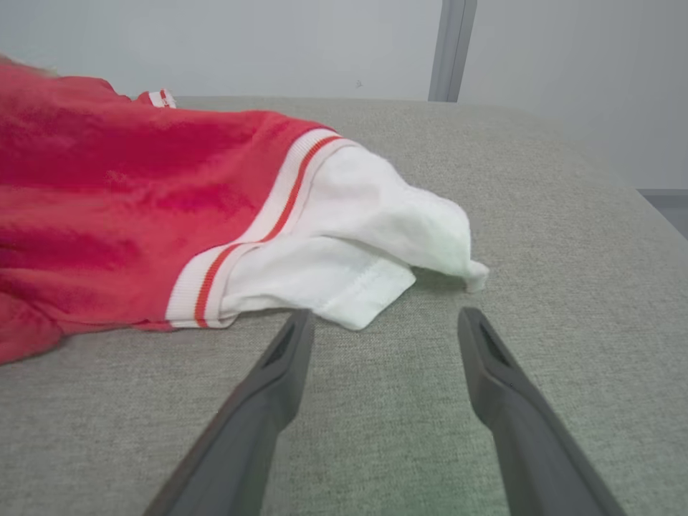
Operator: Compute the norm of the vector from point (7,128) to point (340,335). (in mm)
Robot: 173
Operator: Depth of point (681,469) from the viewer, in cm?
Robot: 12.3
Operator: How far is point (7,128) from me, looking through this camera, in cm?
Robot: 16.2
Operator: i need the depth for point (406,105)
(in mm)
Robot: 348
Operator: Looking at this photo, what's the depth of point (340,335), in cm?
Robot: 15.8
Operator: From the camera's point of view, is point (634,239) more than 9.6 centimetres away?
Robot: Yes.
